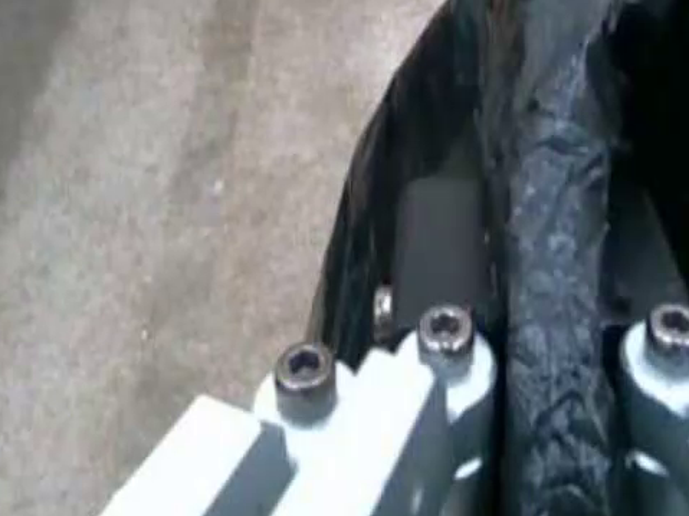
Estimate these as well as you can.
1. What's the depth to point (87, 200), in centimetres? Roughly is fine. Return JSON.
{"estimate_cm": 64}
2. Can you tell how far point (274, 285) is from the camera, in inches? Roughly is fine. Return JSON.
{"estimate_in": 23}
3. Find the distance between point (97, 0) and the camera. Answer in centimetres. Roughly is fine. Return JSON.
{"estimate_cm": 80}
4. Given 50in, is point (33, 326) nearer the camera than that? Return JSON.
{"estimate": true}
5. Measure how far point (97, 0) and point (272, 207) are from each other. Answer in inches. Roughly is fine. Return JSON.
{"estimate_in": 13}
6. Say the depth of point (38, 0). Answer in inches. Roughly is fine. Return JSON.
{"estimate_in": 32}
